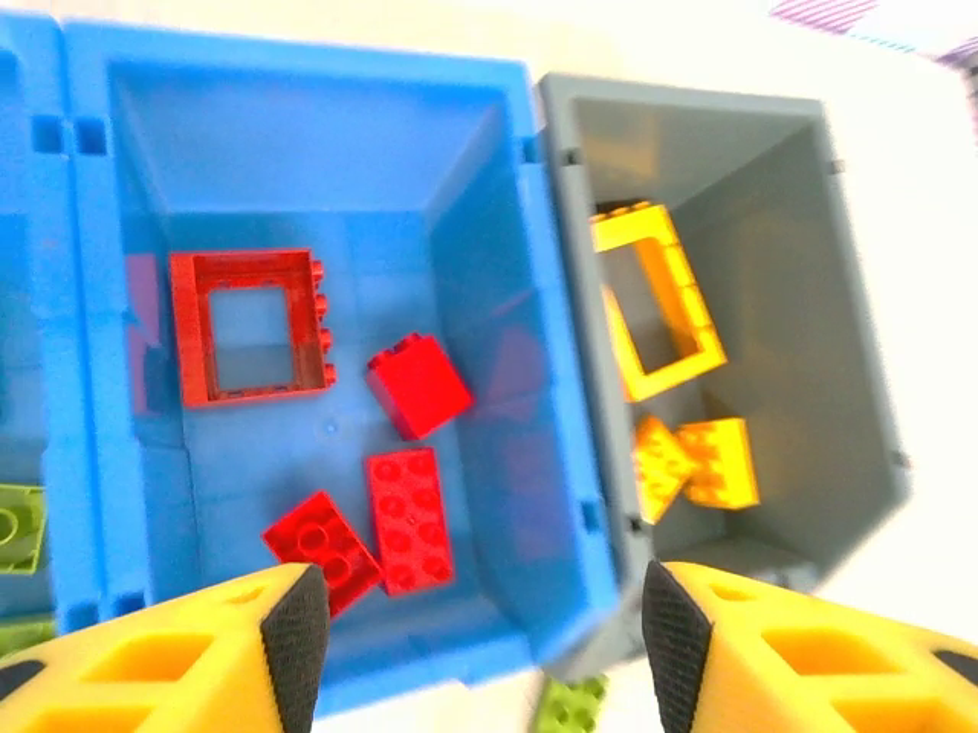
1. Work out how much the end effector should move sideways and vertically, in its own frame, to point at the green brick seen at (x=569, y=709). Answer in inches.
right by 1.7 inches and down by 8.3 inches
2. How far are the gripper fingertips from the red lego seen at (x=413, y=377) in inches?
about 7.3 inches
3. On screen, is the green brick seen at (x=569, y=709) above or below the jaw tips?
below
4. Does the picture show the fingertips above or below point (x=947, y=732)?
above
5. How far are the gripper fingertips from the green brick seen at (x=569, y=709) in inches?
about 9.8 inches
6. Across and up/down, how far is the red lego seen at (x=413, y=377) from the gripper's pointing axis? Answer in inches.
left by 1.2 inches and down by 2.0 inches
